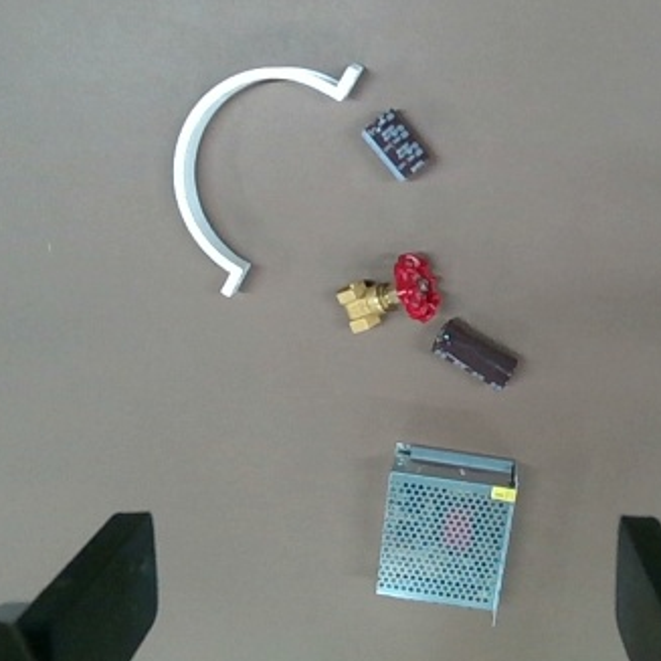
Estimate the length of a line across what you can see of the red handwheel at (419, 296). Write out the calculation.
True span ≈ 5.2 cm
Edges: (408, 252), (425, 321)
Span in the image = √((425 - 408)² + (321 - 252)²) = 71 px
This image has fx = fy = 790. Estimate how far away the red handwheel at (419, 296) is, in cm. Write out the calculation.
Distance from the camera = focal length × true span / span in the image = 790 × 5.2 / 71 = 57.9 cm
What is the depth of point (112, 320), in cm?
63.4
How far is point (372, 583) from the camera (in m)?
0.669
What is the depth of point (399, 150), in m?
0.562
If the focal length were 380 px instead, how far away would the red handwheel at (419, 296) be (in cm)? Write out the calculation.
Distance from the camera = focal length × true span / span in the image = 380 × 5.2 / 71 = 27.8 cm
